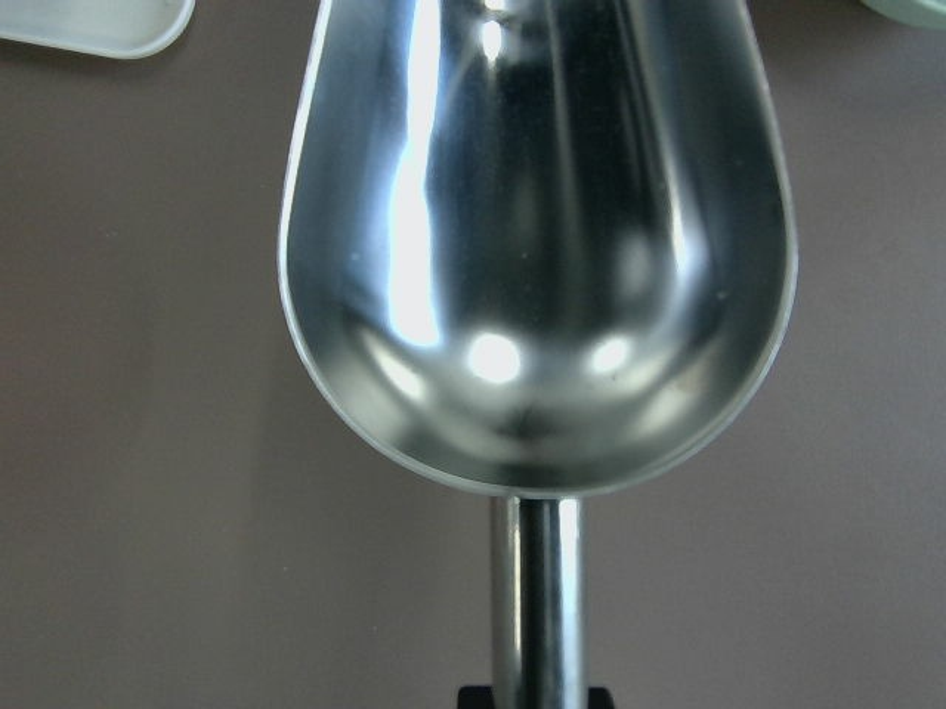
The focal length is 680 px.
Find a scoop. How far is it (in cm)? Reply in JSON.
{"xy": [537, 237], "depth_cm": 15.5}
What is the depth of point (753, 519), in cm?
35.1
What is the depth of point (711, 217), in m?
0.150
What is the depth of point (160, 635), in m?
0.364
